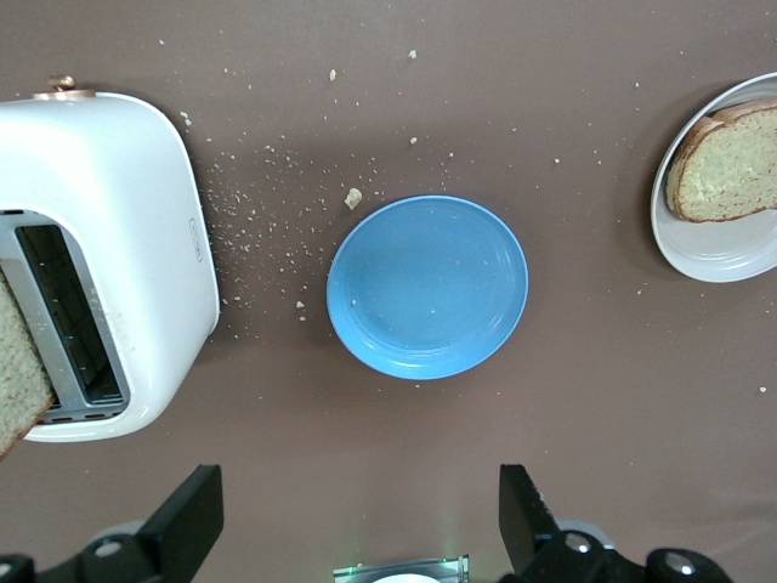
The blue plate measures 195 mm across.
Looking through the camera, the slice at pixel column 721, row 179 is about 431 mm away.
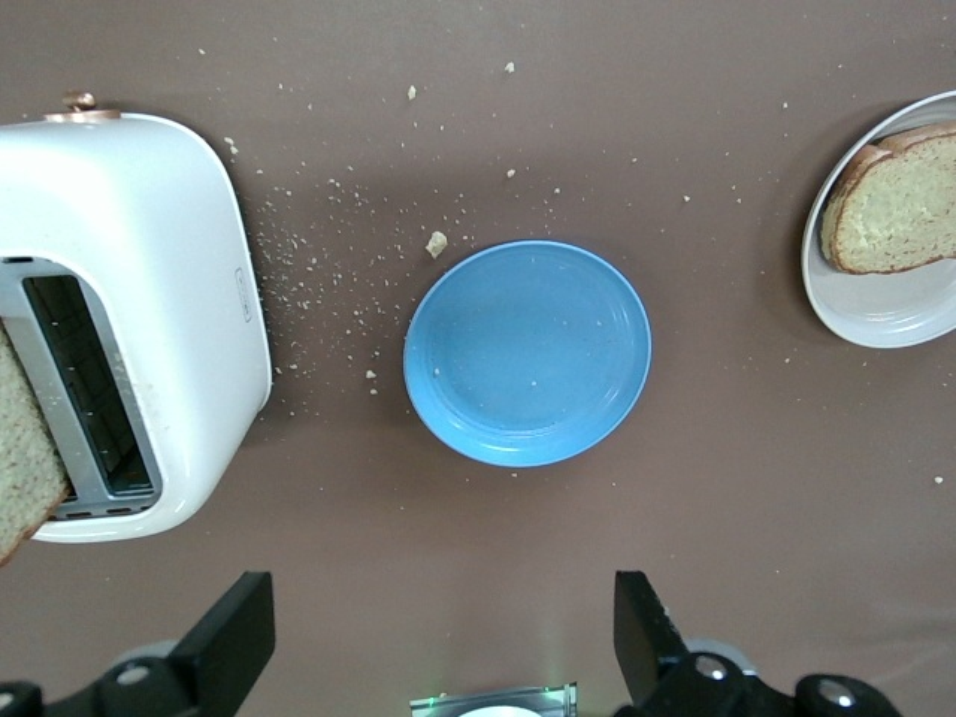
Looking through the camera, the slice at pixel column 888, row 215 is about 429 mm away.
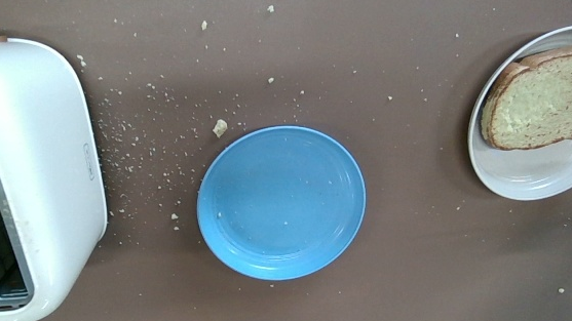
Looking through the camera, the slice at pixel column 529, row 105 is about 432 mm away.
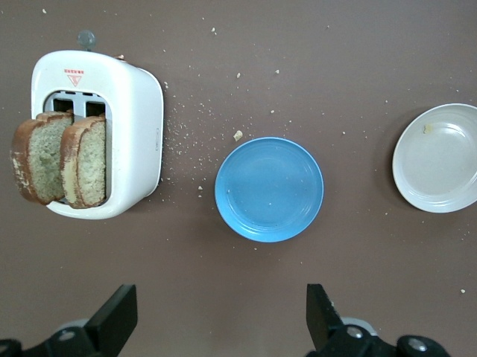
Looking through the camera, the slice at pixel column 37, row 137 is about 318 mm away.
